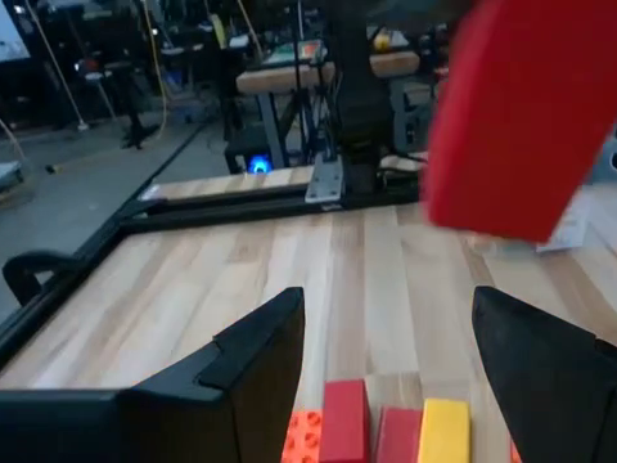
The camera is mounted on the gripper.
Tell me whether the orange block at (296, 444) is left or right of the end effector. left
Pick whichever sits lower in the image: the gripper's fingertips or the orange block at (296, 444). the orange block at (296, 444)
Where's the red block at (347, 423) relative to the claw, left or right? left
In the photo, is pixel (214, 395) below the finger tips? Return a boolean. true
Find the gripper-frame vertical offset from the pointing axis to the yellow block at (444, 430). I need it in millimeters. down by 147 millimeters
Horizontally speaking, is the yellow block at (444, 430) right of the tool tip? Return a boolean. true
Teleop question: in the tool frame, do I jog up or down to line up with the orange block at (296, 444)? down
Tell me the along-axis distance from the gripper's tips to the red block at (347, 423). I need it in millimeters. ~118 millimeters
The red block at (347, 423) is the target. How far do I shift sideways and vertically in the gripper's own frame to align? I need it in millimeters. left by 12 millimeters and down by 154 millimeters
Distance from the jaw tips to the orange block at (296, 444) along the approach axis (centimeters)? ~11.3 centimeters
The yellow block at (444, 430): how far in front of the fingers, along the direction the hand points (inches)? ~4.1 inches
